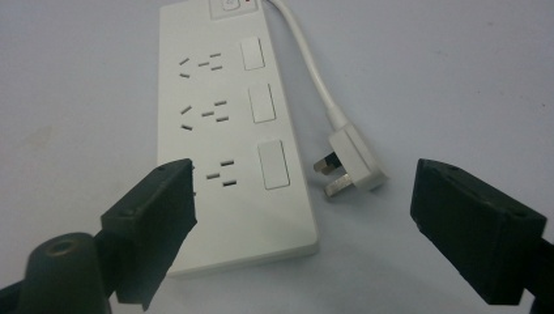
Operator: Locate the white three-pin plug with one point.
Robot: (352, 162)
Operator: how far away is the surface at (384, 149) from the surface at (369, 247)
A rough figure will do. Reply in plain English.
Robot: The surface at (384, 149) lies at a distance from the surface at (369, 247) of about 65 millimetres.
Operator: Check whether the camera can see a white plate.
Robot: No
